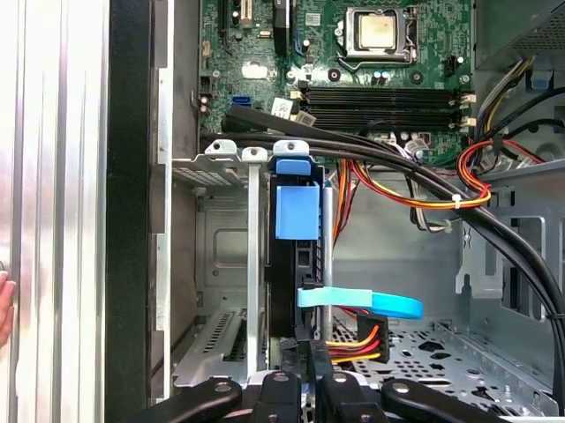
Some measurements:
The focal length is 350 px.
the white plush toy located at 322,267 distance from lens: no white plush toy in this image
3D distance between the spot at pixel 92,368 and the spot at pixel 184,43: 12 inches
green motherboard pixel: 371,53
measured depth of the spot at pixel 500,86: 12 inches
